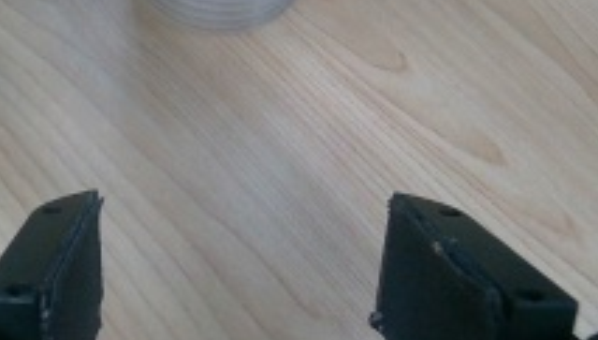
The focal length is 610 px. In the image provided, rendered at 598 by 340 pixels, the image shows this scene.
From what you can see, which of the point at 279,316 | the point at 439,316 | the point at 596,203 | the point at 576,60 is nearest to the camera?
the point at 439,316

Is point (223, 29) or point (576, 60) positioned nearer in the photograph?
point (223, 29)

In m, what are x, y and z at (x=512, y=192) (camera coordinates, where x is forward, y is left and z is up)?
(0.241, -0.076, -0.009)

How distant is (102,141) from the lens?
8.28 inches

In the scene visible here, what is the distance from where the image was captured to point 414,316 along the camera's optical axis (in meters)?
0.099

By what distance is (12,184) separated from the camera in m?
0.196

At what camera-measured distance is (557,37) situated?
0.904ft

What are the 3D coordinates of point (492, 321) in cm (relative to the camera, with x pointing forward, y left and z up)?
(7.8, -2.3, -1.9)

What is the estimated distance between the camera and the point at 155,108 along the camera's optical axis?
0.723ft

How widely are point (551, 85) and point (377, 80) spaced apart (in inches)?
2.77

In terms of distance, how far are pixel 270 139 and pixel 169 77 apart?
44 mm

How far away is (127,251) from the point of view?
197 mm

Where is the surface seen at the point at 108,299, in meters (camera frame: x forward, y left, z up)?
(0.189, 0.062, -0.042)

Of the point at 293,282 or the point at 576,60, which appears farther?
the point at 576,60

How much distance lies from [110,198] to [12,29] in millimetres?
78

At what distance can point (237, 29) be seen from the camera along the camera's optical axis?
0.779 feet

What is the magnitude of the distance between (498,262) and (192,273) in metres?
0.130

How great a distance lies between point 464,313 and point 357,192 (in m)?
0.142

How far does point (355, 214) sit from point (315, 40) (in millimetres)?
72

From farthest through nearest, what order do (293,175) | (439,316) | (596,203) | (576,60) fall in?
(576,60) > (596,203) > (293,175) > (439,316)

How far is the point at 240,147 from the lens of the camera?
222mm

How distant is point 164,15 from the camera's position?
0.775ft
